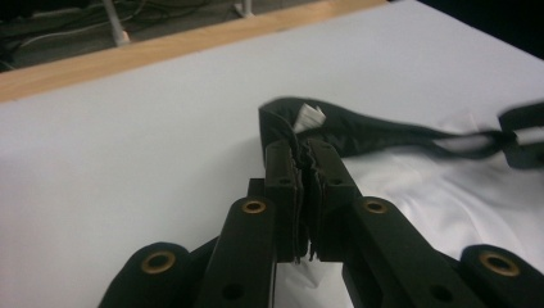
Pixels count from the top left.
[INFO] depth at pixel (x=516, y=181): 24 centimeters
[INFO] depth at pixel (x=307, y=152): 10 centimeters
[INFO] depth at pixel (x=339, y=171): 9 centimeters
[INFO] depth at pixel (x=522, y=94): 33 centimeters
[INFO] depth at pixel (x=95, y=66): 36 centimeters
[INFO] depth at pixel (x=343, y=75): 34 centimeters
